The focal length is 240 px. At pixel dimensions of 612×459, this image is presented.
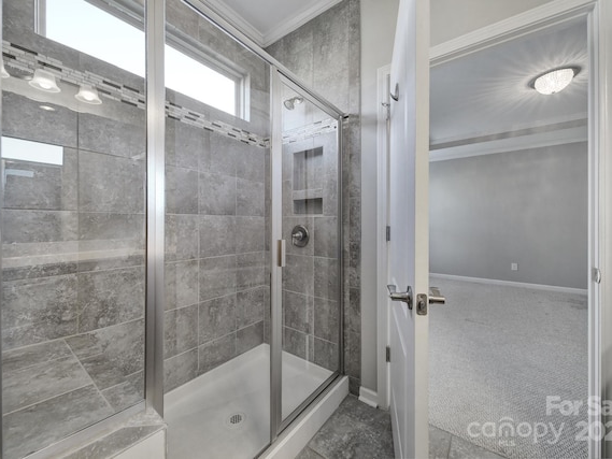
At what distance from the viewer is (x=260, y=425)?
4.40 ft

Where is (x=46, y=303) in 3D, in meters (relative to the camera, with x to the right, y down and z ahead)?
(-1.18, 0.34, 1.16)

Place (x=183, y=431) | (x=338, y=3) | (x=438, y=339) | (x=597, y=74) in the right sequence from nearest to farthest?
1. (x=597, y=74)
2. (x=183, y=431)
3. (x=338, y=3)
4. (x=438, y=339)

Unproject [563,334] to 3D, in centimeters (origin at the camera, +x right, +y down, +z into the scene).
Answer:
(268, 110, 246)

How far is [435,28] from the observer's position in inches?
50.9

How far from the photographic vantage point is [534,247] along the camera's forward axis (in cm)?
415

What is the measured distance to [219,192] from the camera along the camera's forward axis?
1.81m

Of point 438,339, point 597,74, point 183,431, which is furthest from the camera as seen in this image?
point 438,339

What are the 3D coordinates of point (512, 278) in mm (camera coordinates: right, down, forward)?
(3803, 908, 4372)

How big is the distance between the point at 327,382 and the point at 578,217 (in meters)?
4.86

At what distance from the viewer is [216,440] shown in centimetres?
131

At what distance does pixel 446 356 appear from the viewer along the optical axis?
2.11m

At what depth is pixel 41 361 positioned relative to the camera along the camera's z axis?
1101mm

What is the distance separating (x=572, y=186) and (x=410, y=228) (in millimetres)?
5018

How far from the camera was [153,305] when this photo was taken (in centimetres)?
87

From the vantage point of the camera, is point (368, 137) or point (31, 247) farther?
point (368, 137)

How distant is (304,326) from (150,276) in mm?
1143

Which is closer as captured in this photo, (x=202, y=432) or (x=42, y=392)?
(x=42, y=392)

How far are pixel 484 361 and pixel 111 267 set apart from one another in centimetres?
276

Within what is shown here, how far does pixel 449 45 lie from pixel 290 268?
150 cm

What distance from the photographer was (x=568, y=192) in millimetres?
3816

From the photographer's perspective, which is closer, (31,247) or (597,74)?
(597,74)

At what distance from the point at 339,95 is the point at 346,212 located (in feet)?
2.73
